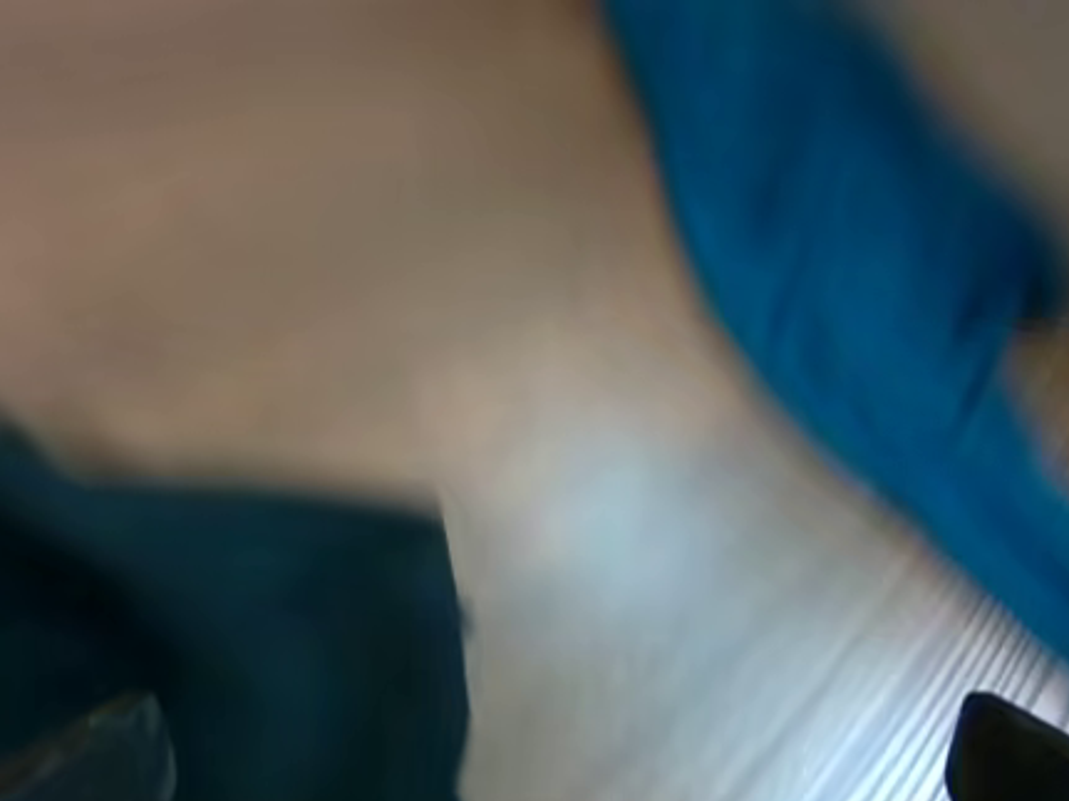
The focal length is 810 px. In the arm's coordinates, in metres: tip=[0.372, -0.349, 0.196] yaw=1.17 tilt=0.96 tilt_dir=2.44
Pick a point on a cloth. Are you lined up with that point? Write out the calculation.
Cloth: at (1, 593)
Spot straight below the gripper: (322, 790)
Error right in the picture ≈ -0.106 m
Error up in the picture ≈ 0.056 m
Picture right, in the arm's axes = (cos(yaw), sin(yaw)) = (cos(1.17), sin(1.17)) = (0.390, 0.921)
Picture up, in the arm's axes = (-sin(yaw), cos(yaw)) = (-0.921, 0.390)
Move = error right × picture right + error up × picture up = -0.106 × (0.390, 0.921) + 0.056 × (-0.921, 0.390) = (-0.093, -0.076) m
Goal = tip + move = (0.372, -0.349) + (-0.093, -0.076) = (0.279, -0.425) m
Length of the move = √((-0.093)² + (-0.076)²) = 0.120 m
Lined up (within 0.02 m)? 0.120 ≥ 0.02, so no
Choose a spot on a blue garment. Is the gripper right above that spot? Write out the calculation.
Blue garment: at (871, 256)
Spot straight below the gripper: (322, 790)
Error right in the picture ≈ 0.275 m
Error up in the picture ≈ 0.296 m
Picture right, in the arm's axes = (cos(yaw), sin(yaw)) = (cos(1.17), sin(1.17)) = (0.390, 0.921)
Picture up, in the arm's axes = (-sin(yaw), cos(yaw)) = (-0.921, 0.390)
Move = error right × picture right + error up × picture up = 0.275 × (0.390, 0.921) + 0.296 × (-0.921, 0.390) = (-0.165, 0.369) m
Goal = tip + move = (0.372, -0.349) + (-0.165, 0.369) = (0.207, 0.020) m
Length of the move = √((-0.165)² + 0.369²) = 0.404 m
Lined up (within 0.02 m)? 0.404 ≥ 0.02, so no
